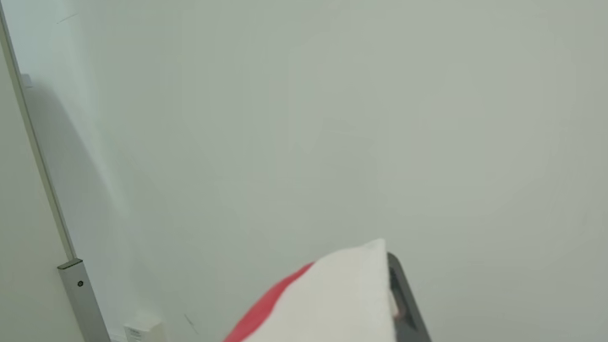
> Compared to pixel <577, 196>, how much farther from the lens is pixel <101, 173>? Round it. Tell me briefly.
53 centimetres more distance.
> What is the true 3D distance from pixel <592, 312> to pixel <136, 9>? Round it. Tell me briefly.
88 centimetres
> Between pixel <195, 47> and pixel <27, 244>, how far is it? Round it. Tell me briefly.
Best guess: 49 centimetres.
